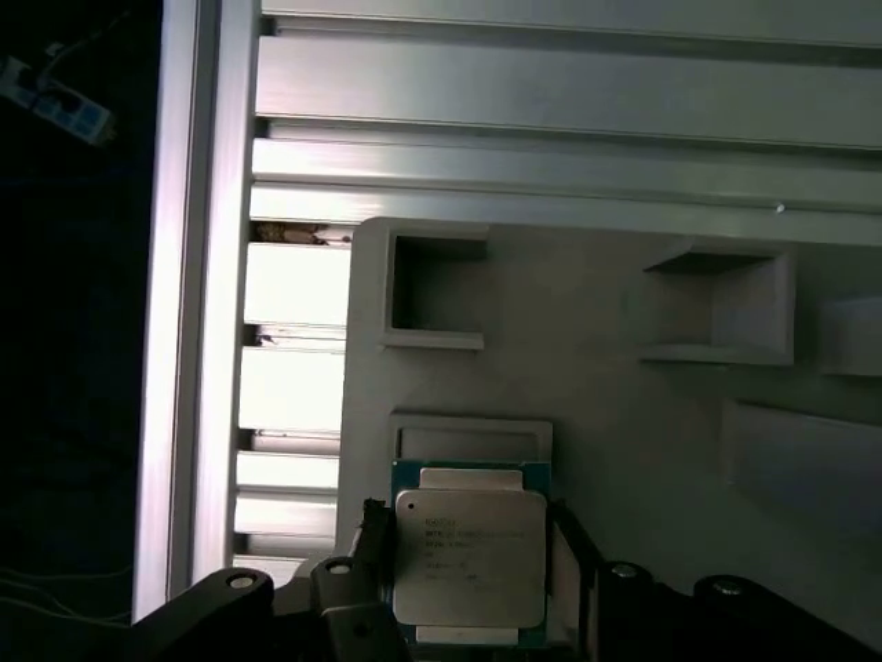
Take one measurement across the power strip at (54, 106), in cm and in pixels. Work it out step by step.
True span ≈ 7.3 cm
Edges: (47, 120), (65, 87)
Span in pixels = √((65 − 47)² + (120 − 87)²) = 38 px
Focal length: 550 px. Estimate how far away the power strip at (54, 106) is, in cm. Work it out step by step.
Distance from the camera = focal length × true span ÷ span in pixels = 550 × 7.3 ÷ 38 = 105.7 cm
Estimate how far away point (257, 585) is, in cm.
9.9
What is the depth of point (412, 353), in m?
0.202
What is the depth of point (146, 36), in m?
1.057
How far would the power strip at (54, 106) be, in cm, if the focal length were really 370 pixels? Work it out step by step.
Distance from the camera = focal length × true span ÷ span in pixels = 370 × 7.3 ÷ 38 = 71.1 cm
